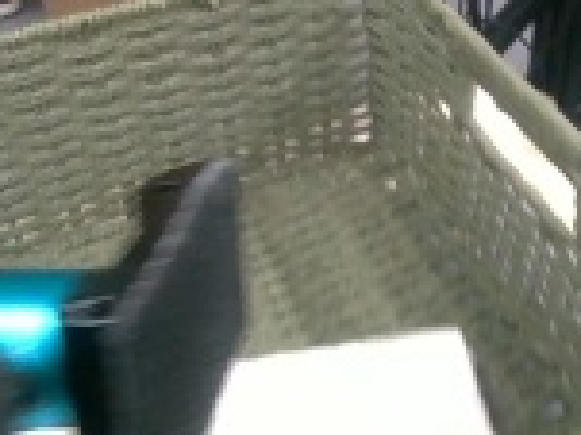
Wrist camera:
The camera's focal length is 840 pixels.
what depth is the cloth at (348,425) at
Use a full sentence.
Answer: The camera sees the cloth at (348,425) at a depth of 31.3 cm.
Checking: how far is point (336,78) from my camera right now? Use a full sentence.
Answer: Relative to the camera, point (336,78) sits at a depth of 41.3 cm.
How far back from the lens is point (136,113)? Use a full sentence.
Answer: The depth of point (136,113) is 38.8 cm.
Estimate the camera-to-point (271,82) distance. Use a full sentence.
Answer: Measured from the camera, point (271,82) is 40.2 cm away.
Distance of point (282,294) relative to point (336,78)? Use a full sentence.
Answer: Point (282,294) lies at a distance from point (336,78) of about 11.1 cm.
